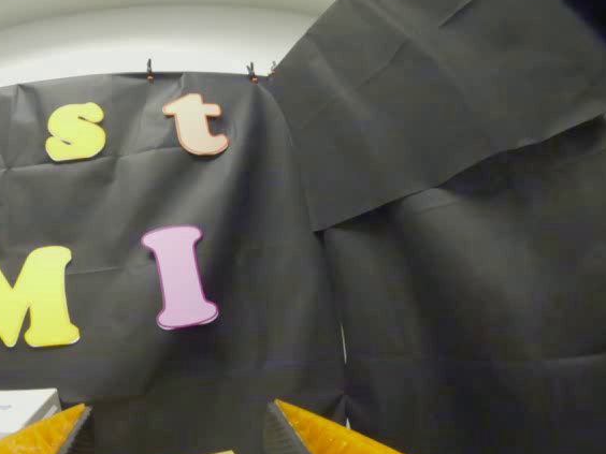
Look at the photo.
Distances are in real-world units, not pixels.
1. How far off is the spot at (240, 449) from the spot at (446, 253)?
about 81.8 cm
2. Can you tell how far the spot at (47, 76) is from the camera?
about 100.9 cm
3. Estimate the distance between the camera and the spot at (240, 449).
about 81.1 cm
